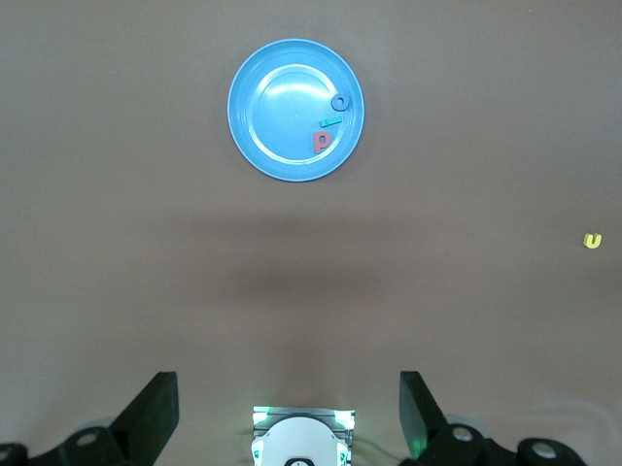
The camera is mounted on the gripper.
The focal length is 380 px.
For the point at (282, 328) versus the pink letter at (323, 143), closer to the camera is the pink letter at (323, 143).
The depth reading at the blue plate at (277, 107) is 55.9 cm.
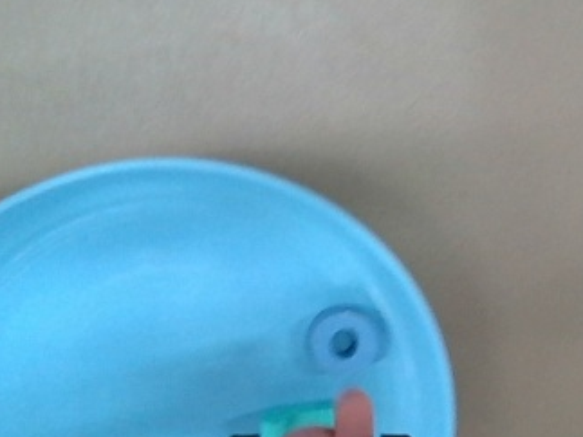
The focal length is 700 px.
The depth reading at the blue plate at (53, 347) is 25.2 cm.
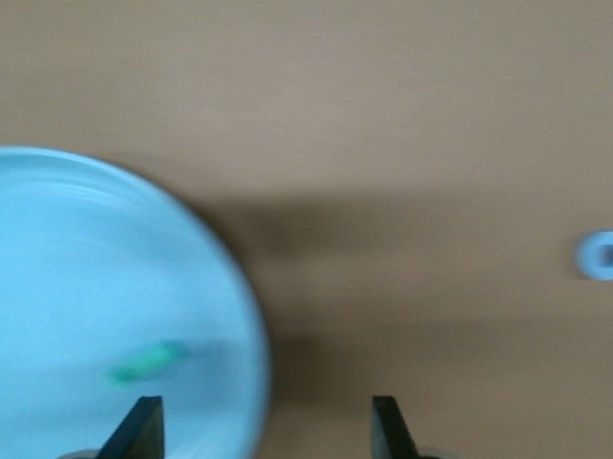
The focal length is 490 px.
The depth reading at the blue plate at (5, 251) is 22.1 cm.
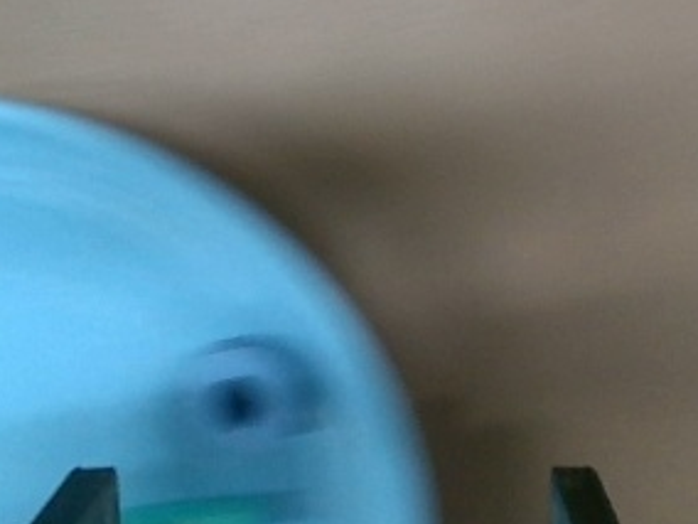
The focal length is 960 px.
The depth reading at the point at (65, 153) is 19.1 cm.
